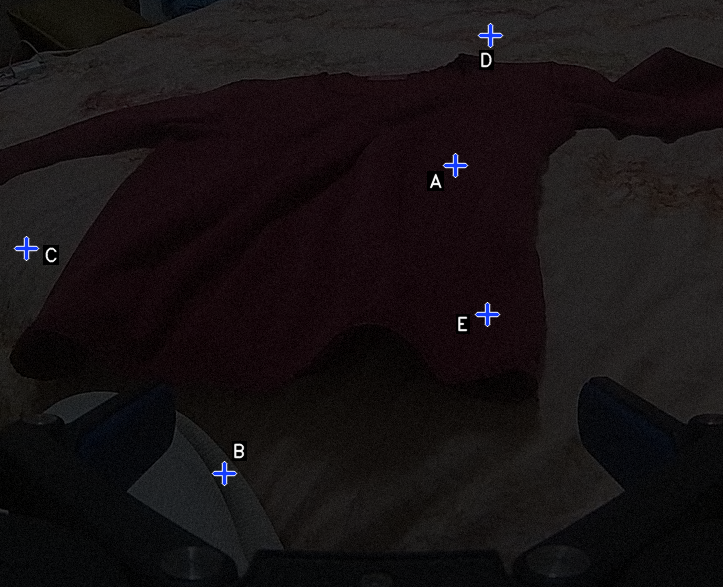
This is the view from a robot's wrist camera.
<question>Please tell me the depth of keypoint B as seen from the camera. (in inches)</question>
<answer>12.0 inches</answer>
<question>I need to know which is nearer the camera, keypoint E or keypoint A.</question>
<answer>keypoint E</answer>
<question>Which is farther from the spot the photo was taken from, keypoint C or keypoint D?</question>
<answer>keypoint D</answer>
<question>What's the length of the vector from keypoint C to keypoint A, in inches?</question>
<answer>13.6 inches</answer>
